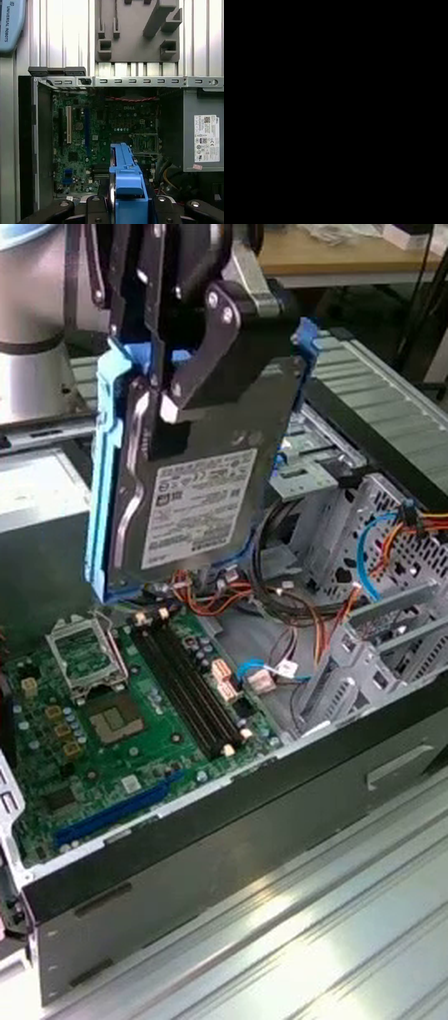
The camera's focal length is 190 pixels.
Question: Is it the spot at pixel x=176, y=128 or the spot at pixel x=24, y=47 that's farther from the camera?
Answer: The spot at pixel x=24, y=47

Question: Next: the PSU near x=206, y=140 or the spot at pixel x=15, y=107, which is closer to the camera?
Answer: The PSU near x=206, y=140

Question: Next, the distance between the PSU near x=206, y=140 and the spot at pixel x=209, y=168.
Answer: 4.6 centimeters

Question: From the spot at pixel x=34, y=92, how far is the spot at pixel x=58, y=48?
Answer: 21.2 centimeters

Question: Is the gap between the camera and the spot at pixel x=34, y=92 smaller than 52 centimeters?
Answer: Yes

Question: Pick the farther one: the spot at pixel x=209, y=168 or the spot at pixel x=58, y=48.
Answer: The spot at pixel x=58, y=48

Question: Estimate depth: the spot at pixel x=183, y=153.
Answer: 30.2 centimeters

